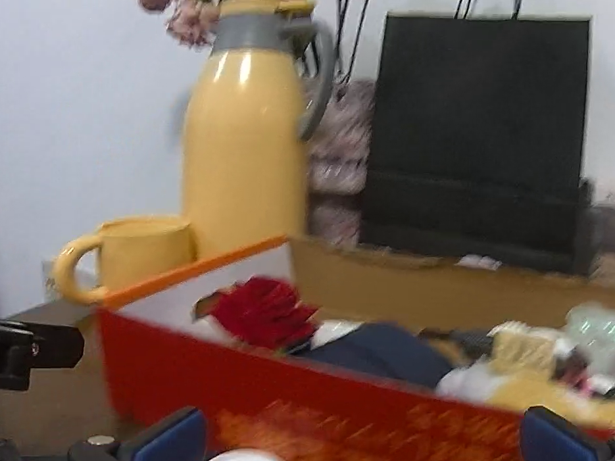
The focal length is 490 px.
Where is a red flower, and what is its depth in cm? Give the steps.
Position in the image: (262, 312)
Edges: (235, 285), (297, 344)
Apparent size = sqrt((297 - 235)^2 + (344 - 285)^2) = 86 px
True size ≈ 4.8 cm
Depth = focal length * true size / apparent size = 490 * 4.8 / 86 = 27.3 cm
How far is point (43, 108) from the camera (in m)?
1.004
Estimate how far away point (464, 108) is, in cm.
51.8
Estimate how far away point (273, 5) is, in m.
0.441
